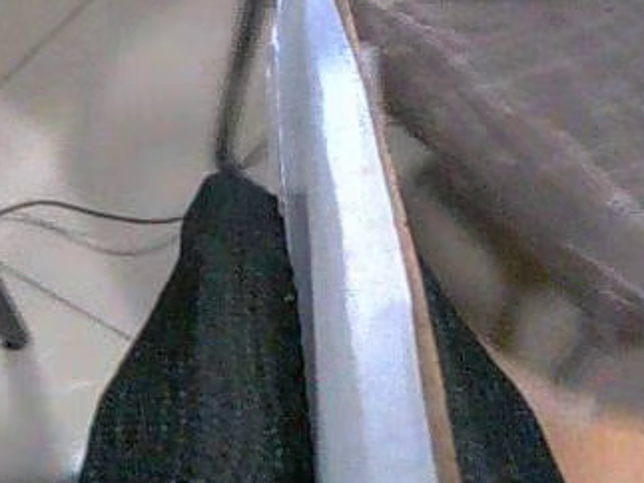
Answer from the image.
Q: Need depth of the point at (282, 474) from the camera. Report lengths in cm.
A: approximately 6.1 cm
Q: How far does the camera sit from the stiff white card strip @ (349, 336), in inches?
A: approximately 2.6 in
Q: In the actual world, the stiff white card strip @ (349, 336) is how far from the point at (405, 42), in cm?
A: approximately 47.2 cm
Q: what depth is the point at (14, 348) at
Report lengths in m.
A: approximately 0.808 m
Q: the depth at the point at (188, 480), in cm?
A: approximately 5.9 cm
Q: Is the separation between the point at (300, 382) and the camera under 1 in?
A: no
